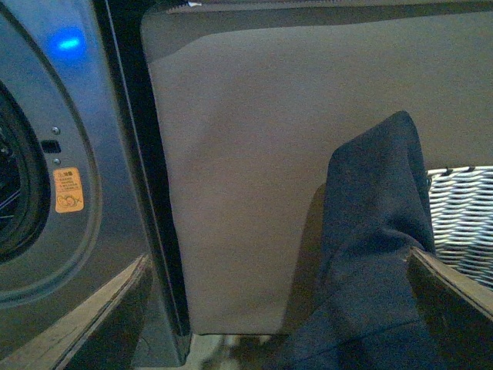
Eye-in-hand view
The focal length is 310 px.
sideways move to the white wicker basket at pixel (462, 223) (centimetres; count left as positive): -28
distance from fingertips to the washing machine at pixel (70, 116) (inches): 13
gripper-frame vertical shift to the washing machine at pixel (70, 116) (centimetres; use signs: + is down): 3
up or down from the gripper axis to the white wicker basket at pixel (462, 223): down
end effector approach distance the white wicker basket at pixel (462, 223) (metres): 0.25
